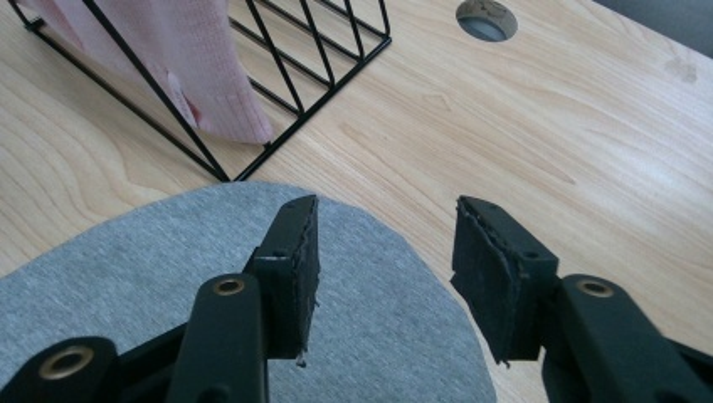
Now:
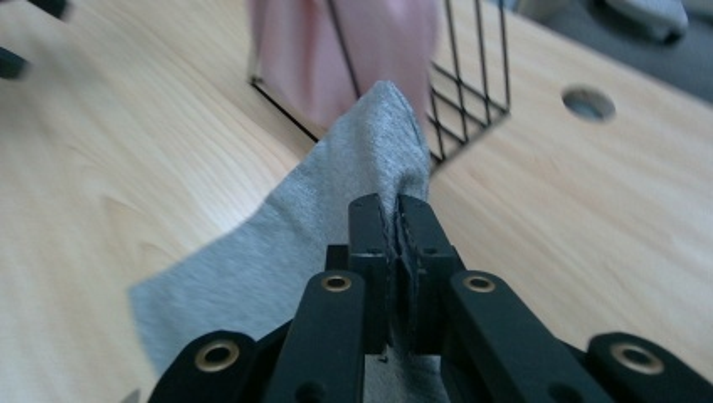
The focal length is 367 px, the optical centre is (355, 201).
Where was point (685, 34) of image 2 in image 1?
out of view
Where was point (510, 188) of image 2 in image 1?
[390, 141]
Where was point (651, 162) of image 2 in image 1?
[555, 87]
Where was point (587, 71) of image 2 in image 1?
out of view
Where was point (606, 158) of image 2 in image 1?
[505, 88]
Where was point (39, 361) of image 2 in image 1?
out of view
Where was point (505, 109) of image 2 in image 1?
[383, 34]
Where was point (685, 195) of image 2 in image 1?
[589, 125]
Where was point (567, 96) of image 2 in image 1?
[462, 9]
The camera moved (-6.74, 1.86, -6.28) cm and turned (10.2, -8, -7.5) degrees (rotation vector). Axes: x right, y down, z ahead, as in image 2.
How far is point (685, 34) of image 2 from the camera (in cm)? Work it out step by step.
Same point in image 1: out of view, so can't triangulate
Estimated depth ≈ 140.3 cm
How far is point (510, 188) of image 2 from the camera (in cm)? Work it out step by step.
Same point in image 1: (390, 141)
Lens distortion: small
With the camera's turn undone = (390, 141) rotated by (-10.2, 8, 7.5) degrees = (445, 215)
Disparity in x = 445 - 510 = -65 px
Pixels from centre = 445 - 355 = 90 px
Depth = (focal length * move right - pixels from centre * move ahead) / disparity = (367 * (-6.74) - 90 * (-6.28)) / (-65) = (-2473.58 - (-565.2)) / (-65) = -1908.38 / (-65) = 29.4 cm
